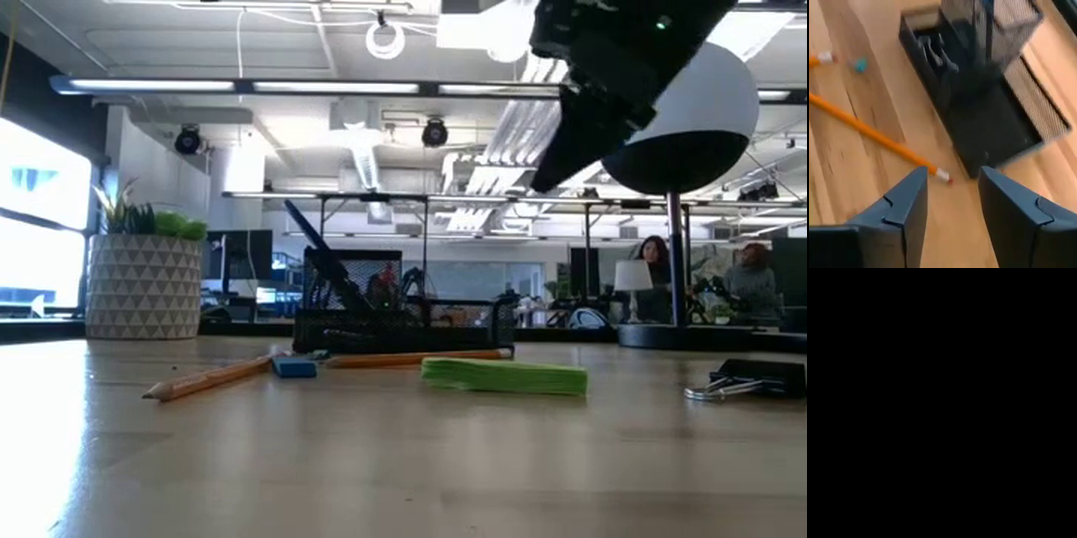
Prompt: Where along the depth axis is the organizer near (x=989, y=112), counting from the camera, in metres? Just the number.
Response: 0.293

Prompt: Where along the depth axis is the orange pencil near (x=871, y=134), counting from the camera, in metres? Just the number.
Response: 0.246

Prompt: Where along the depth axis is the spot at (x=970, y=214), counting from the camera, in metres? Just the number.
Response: 0.244

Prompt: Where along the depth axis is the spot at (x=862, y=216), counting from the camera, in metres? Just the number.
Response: 0.062

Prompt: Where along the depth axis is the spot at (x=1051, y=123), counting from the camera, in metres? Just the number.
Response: 0.311

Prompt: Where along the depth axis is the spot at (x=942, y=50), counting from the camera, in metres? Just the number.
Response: 0.280

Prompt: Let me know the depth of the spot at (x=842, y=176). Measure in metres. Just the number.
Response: 0.228

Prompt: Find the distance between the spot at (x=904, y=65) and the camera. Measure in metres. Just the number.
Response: 0.292

